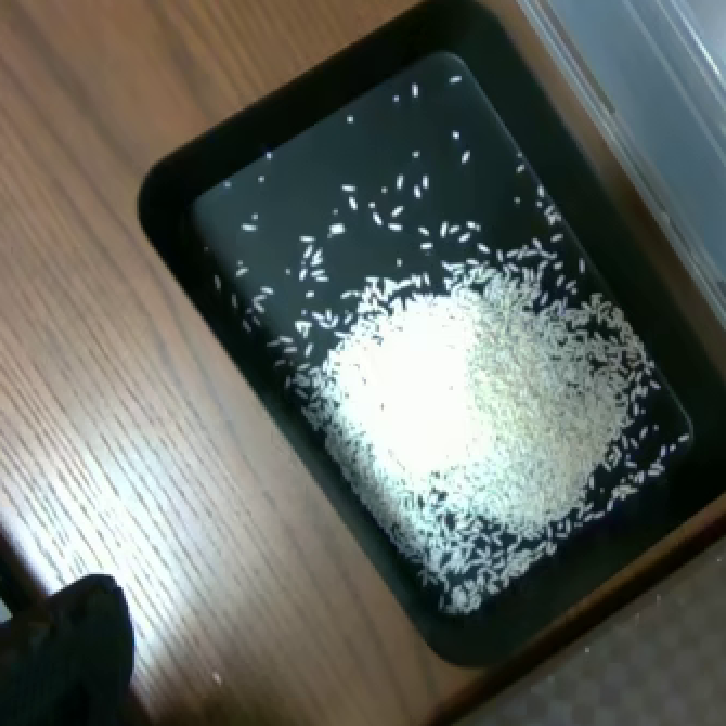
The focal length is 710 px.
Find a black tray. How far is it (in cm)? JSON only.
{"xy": [443, 35], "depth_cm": 34.9}
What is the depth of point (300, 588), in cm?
34.6
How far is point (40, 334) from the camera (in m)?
0.328
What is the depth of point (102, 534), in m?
0.333
